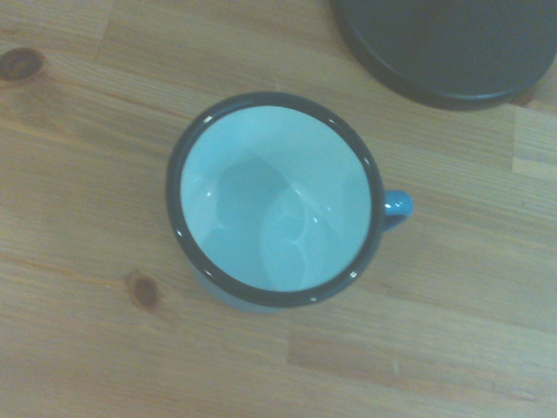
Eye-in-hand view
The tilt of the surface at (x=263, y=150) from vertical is 8 deg.
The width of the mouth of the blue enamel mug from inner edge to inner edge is 82 mm.
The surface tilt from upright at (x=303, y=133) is 9 deg.
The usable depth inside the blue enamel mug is 76 mm.
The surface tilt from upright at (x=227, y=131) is 6 deg.
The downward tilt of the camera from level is 71 deg.
